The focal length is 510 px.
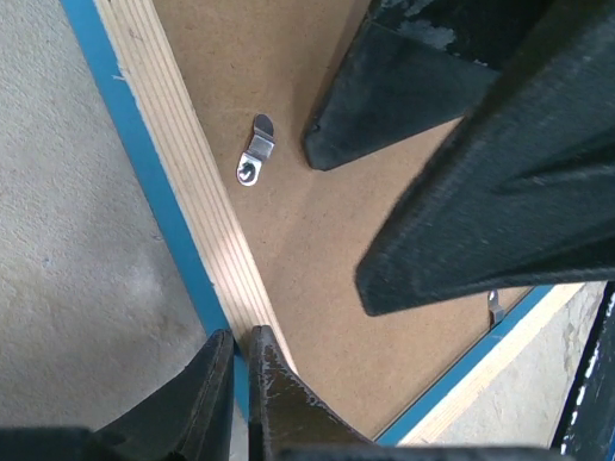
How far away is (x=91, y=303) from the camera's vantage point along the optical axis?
13.7 centimetres

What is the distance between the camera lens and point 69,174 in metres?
0.132

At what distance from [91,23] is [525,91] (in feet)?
0.331

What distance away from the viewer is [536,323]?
0.258m

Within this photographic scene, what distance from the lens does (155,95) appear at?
12.8 cm

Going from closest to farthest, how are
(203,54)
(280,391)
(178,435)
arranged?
(178,435)
(280,391)
(203,54)

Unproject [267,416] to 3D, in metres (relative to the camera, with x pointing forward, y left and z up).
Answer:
(0.083, 0.007, -0.031)

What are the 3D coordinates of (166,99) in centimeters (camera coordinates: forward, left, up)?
(12.9, 3.6, 3.3)

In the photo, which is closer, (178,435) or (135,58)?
(178,435)

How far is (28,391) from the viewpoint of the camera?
0.418 ft

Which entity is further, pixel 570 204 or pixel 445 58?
pixel 445 58

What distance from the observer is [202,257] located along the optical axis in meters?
0.138

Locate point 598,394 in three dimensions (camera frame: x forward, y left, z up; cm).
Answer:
(33.5, -18.6, -10.6)

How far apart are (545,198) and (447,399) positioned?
147 millimetres

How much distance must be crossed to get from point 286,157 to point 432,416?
4.94 inches

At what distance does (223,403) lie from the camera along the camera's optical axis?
88 millimetres

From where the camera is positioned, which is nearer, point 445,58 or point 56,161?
point 56,161

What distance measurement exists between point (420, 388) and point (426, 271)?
0.130 meters

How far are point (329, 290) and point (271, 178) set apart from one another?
0.150 ft

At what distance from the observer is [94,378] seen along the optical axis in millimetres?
139

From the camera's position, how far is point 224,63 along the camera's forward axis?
5.88 inches

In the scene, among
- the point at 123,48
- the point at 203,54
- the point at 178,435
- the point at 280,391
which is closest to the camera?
the point at 178,435

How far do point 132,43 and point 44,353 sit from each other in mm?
83
